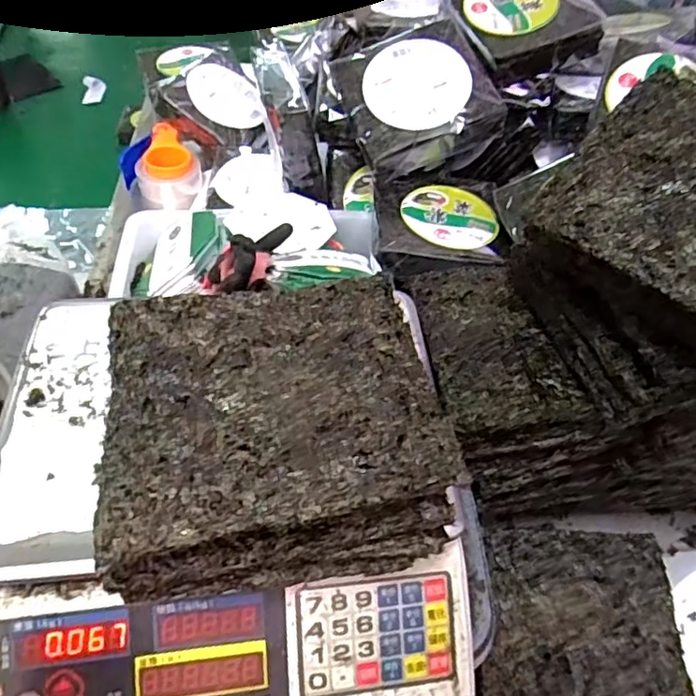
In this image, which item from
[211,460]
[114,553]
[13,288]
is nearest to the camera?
[114,553]

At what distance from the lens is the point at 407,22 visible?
3.281 ft

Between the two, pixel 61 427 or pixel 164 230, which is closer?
pixel 61 427

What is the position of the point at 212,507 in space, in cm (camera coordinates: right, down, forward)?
(-7.2, 8.4, 31.9)

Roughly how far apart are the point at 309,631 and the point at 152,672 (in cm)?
10.5

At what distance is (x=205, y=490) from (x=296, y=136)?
0.646 m

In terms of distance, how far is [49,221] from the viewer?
2117 mm

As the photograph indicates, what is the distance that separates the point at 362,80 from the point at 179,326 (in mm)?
601

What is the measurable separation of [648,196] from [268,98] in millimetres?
596

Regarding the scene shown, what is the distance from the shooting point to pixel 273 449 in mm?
347

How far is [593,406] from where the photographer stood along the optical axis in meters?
0.514

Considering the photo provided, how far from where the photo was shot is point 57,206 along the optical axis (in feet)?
7.115

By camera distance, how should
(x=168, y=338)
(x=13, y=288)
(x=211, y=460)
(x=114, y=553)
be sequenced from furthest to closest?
(x=13, y=288), (x=168, y=338), (x=211, y=460), (x=114, y=553)

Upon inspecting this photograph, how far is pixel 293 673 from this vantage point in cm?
41.2

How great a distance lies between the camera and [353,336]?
1.348 ft

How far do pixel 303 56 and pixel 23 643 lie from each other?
1008 millimetres

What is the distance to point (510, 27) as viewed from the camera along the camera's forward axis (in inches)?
33.66

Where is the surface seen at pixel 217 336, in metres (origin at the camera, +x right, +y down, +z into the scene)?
(-0.088, -0.008, 0.403)

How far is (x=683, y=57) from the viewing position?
2.700 feet

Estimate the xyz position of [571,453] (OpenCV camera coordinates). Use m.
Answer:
(0.215, 0.101, 0.562)

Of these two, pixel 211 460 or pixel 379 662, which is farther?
pixel 379 662

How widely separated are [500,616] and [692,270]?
1.221ft

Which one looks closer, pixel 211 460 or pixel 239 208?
pixel 211 460
